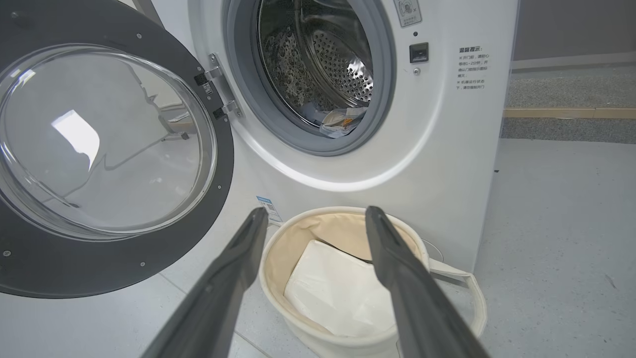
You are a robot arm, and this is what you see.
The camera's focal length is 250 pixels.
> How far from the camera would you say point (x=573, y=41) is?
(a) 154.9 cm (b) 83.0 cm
(b)
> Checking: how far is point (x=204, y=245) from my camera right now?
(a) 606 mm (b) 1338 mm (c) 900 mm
(c)
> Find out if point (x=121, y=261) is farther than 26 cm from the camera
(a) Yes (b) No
(a)
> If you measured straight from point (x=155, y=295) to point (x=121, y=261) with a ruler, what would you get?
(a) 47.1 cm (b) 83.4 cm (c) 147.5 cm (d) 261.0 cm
(a)
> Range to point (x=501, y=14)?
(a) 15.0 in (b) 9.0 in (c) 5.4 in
(b)
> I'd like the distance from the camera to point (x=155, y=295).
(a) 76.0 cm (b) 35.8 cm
(a)
